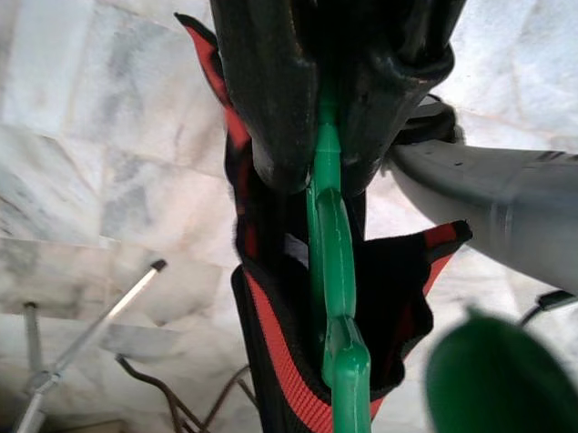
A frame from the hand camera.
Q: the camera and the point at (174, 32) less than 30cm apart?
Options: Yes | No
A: No
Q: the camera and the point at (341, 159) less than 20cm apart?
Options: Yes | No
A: Yes
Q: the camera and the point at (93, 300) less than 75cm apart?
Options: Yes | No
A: No
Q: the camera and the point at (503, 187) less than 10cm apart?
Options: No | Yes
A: No
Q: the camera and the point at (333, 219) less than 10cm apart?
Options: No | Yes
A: Yes
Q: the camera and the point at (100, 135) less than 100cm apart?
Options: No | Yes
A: Yes
